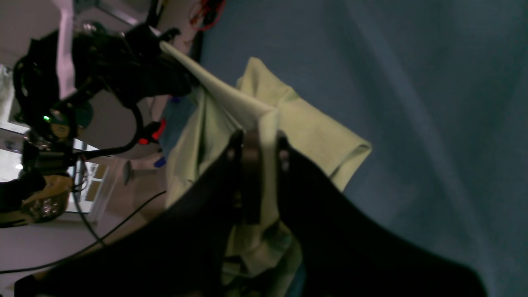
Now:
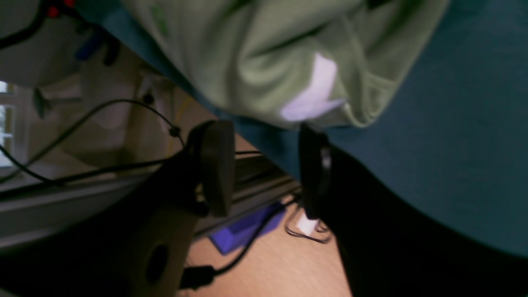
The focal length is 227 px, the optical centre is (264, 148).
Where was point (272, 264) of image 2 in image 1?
out of view
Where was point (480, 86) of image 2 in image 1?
out of view
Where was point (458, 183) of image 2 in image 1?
out of view
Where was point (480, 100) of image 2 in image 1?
out of view
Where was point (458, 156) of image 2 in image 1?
out of view
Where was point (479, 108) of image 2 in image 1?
out of view
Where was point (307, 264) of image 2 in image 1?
out of view
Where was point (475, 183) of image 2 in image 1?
out of view
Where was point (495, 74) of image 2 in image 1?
out of view
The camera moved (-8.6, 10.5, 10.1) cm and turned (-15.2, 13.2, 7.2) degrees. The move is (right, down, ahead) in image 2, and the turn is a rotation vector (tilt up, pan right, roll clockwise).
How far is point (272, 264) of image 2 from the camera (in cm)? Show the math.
Same point in image 1: out of view, so can't triangulate
Estimated depth ≈ 101.5 cm
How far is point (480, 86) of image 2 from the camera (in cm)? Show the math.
Same point in image 1: out of view, so can't triangulate
Estimated depth ≈ 9.1 cm
